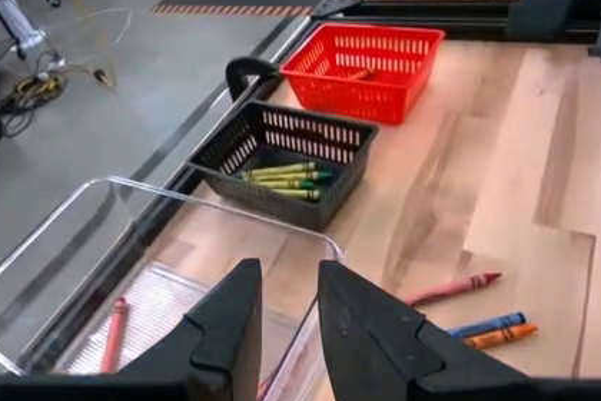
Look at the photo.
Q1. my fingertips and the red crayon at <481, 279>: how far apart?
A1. 29.0 centimeters

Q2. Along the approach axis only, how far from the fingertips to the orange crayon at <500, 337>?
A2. 16.5 centimeters

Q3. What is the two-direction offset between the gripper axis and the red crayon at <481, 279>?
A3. Right 16.3 centimeters and down 11.9 centimeters

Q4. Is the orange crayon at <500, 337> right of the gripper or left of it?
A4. Right

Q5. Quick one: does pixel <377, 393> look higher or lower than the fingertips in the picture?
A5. Lower

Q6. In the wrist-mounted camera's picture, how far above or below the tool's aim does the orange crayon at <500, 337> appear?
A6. Down 13.9 centimeters

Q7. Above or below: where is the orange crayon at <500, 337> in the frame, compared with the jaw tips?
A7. Below

